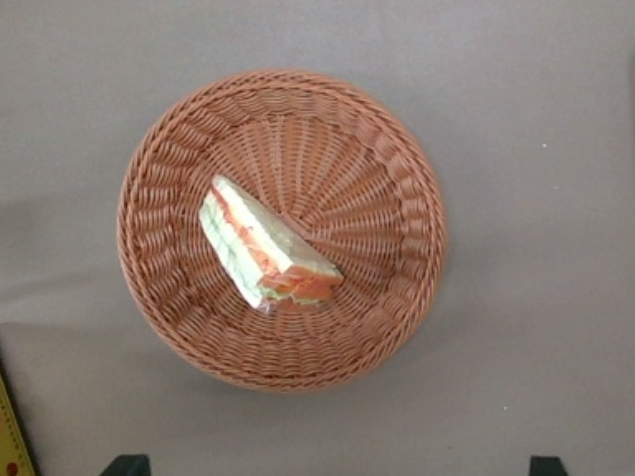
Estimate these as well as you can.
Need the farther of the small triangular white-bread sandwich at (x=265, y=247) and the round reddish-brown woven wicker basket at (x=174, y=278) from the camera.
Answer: The round reddish-brown woven wicker basket.
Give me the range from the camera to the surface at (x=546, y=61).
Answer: Approx. 23.2 in.
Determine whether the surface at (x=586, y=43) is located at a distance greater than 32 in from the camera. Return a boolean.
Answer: False
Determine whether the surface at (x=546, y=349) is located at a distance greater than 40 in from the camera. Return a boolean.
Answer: False
